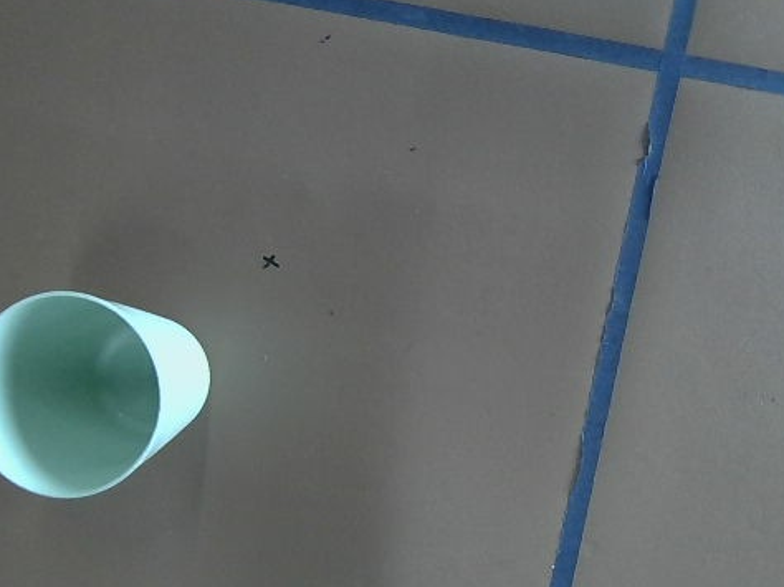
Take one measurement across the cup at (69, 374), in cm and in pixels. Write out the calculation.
Physical span ~ 8.6 cm
Endpoints: (11, 306), (143, 460)
Apparent span = sqrt((143 - 11)**2 + (460 - 306)**2) = 203 px
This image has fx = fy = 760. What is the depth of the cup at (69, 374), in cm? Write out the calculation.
Distance = focal length * physical span / apparent span = 760 * 8.6 / 203 = 32.2 cm
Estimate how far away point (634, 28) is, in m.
0.350
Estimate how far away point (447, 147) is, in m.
0.356
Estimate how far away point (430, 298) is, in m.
0.360
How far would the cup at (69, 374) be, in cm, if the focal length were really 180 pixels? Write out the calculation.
Distance = focal length * physical span / apparent span = 180 * 8.6 / 203 = 7.6 cm
